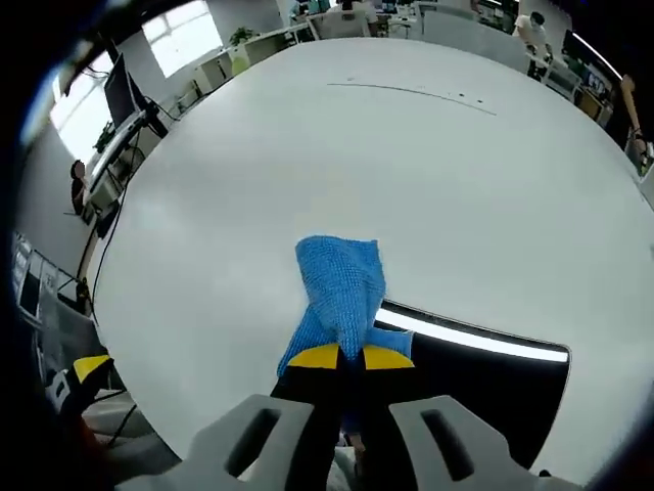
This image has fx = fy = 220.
depth from camera for the blue cleaning cloth at x=339, y=282
A) 11.2 centimeters
B) 22.3 centimeters
A)
For the white table at x=409, y=175 and the point at x=206, y=315, how much farther from the camera is the first?
A) 3.1 centimeters
B) 8.9 centimeters
C) 5.2 centimeters
A)
distance camera the point at x=314, y=280
A) 11.9 centimeters
B) 5.0 centimeters
C) 7.7 centimeters
D) 3.2 centimeters
A)
Q: distance between the white table at x=409, y=175 and the point at x=253, y=137?
A) 21.8 centimeters
B) 45.9 centimeters
A)
Distance to the point at x=253, y=137 exceeds distance to the point at x=241, y=395 by how much?
A) 6.1 centimeters
B) 8.9 centimeters
C) 4.1 centimeters
D) 13.0 centimeters
D)
